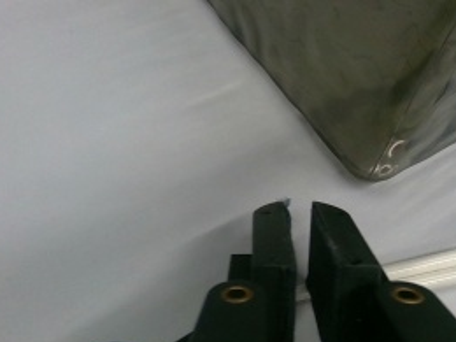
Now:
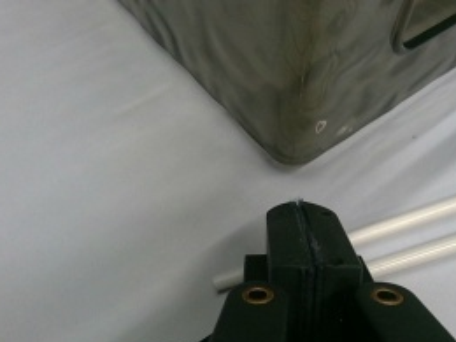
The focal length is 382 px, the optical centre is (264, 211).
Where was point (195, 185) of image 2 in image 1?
[266, 187]
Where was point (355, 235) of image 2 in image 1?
[421, 260]
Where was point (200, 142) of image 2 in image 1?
[273, 145]
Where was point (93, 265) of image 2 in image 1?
[160, 257]
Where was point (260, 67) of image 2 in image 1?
[360, 80]
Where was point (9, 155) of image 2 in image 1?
[80, 133]
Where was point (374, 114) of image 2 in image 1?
[453, 139]
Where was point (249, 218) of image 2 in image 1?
hidden
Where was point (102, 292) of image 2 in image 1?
[168, 285]
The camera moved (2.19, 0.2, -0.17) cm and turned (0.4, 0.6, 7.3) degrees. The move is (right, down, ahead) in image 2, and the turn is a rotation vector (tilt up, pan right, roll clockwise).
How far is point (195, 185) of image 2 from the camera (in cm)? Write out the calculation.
Match in image 1: (266, 187)
Lens distortion: small
Corrected for the turn = (266, 187) rotated by (-0.4, -0.6, -7.3) degrees = (259, 190)
Parallax in x = 259 - 195 = 64 px
Pixels from centre = 259 - 264 = -5 px
Depth = (focal length * move right - pixels from centre * move ahead) / parallax = (382 * 2.19 - (-5) * (-0.17)) / 64 = (836.58 - 0.85) / 64 = 835.73 / 64 = 13.1 cm
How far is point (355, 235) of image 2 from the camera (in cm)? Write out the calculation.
Match in image 1: (421, 260)
Lens distortion: small
Corrected for the turn = (421, 260) rotated by (-0.4, -0.6, -7.3) degrees = (422, 242)
Parallax in x = 422 - 355 = 67 px
Pixels from centre = 422 - 264 = 158 px
Depth = (focal length * move right - pixels from centre * move ahead) / parallax = (382 * 2.19 - 158 * (-0.17)) / 67 = (836.58 - (-26.86)) / 67 = 863.44 / 67 = 12.9 cm
